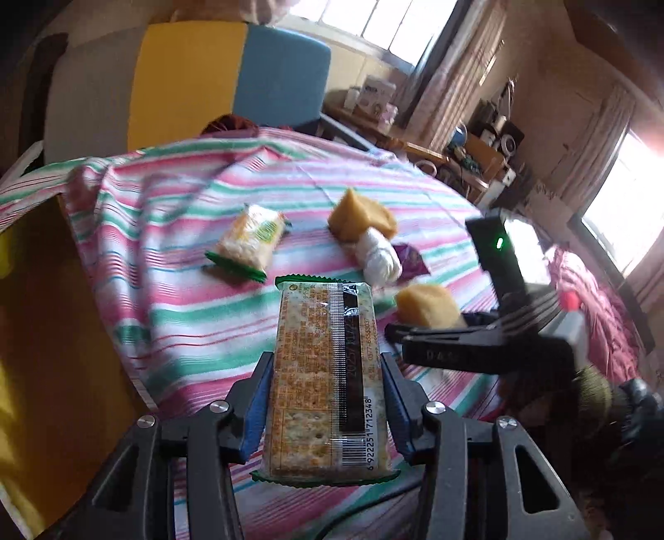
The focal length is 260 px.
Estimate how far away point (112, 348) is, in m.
0.14
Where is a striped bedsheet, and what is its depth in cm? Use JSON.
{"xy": [146, 212], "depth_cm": 23.2}
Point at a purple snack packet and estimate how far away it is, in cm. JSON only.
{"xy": [413, 265], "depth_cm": 29.2}
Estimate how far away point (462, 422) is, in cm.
6.5
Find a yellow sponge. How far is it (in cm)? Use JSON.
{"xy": [356, 212], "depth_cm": 29.3}
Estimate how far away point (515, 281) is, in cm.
13.4
